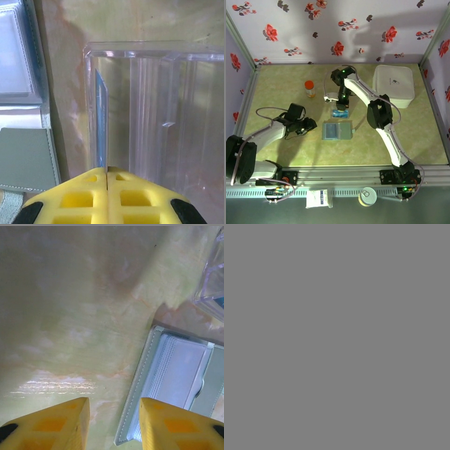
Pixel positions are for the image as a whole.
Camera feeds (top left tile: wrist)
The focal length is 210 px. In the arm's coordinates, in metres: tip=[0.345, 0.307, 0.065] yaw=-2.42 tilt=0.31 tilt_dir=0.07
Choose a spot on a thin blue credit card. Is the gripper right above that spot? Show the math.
Thin blue credit card: pixel (101, 122)
Spot straight below the gripper: (124, 132)
Error right in the picture ≈ -0.014 m
Error up in the picture ≈ 0.008 m
Picture right, in the arm's axes = (cos(yaw), sin(yaw)) = (cos(-2.42), sin(-2.42)) = (-0.751, -0.661)
Picture up, in the arm's axes = (-sin(yaw), cos(yaw)) = (0.661, -0.751)
Move = error right × picture right + error up × picture up = -0.014 × (-0.751, -0.661) + 0.008 × (0.661, -0.751) = (0.016, 0.003) m
New position = tip + move = (0.345, 0.307) + (0.016, 0.003) = (0.361, 0.310) m
Length of the move = √(0.016² + 0.003²) = 0.016 m
Lined up (within 0.02 m)? 0.016 < 0.02, so yes
